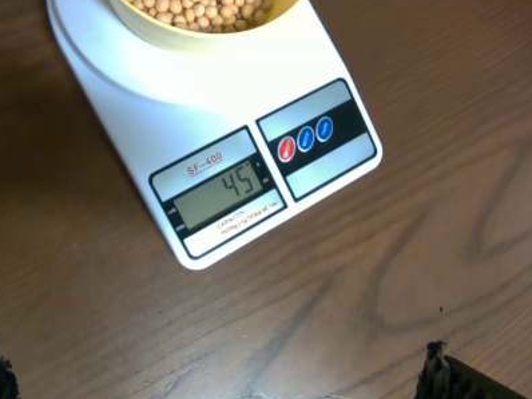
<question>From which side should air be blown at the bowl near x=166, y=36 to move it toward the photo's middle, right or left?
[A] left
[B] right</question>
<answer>[A]</answer>
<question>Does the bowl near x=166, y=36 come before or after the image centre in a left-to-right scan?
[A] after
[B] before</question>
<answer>[B]</answer>
